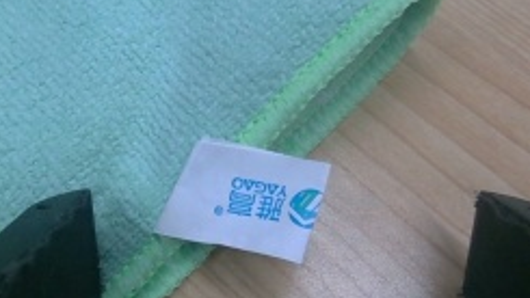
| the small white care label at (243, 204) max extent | 29 mm. |
